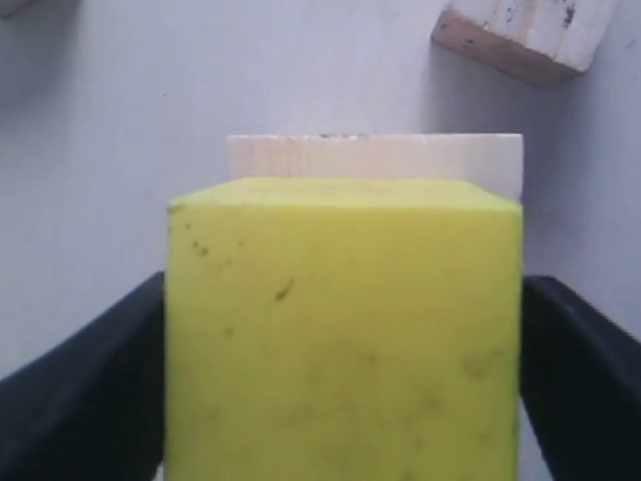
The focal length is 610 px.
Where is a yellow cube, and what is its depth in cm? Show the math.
Pixel: (342, 313)
Opposite edges: (167, 329), (518, 329)
Size in the image = 518 - 167 = 351 px
True size ≈ 5.5 cm
Depth = focal length · true size / size in the image = 610 · 5.5 / 351 = 9.6 cm
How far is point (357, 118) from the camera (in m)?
0.24
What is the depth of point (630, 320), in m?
0.24
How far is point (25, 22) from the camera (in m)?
0.24
